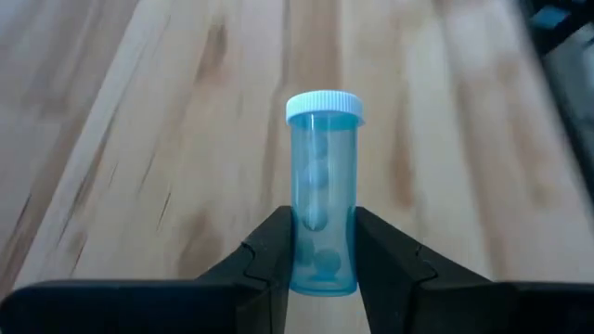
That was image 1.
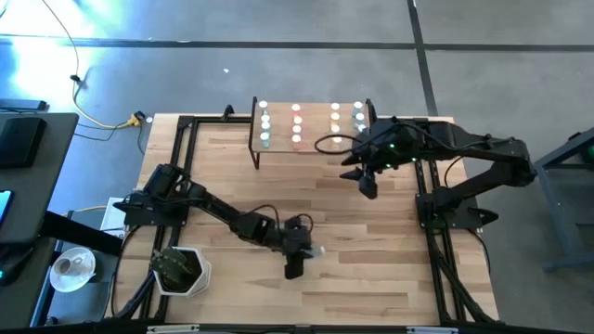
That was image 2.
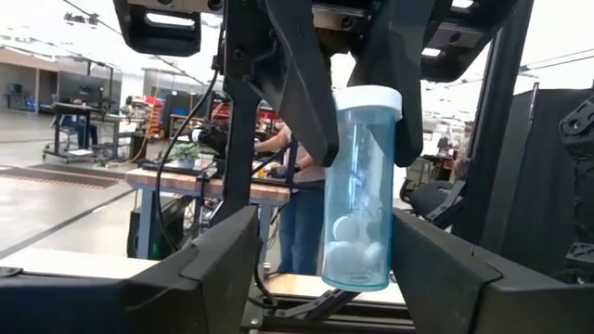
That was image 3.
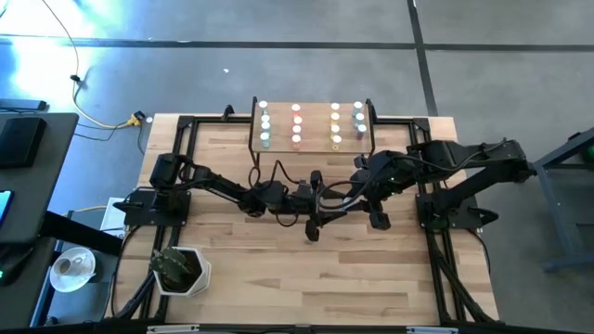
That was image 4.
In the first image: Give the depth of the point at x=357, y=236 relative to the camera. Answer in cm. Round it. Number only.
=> 9
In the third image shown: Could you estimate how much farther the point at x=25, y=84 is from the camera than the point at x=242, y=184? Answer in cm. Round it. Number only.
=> 411
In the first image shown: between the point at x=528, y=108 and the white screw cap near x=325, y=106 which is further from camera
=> point at x=528, y=108
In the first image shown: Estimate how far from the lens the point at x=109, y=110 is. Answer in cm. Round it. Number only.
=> 15
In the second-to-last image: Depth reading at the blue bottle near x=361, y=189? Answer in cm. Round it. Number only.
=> 10
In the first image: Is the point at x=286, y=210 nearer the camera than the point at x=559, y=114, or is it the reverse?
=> point at x=286, y=210
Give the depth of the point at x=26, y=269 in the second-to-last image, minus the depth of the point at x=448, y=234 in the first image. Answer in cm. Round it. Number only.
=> 32
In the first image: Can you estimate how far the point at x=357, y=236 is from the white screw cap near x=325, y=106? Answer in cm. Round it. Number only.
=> 4
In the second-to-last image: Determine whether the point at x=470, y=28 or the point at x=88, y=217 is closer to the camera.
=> point at x=470, y=28
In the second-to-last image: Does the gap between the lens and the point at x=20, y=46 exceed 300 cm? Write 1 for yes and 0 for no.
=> 1
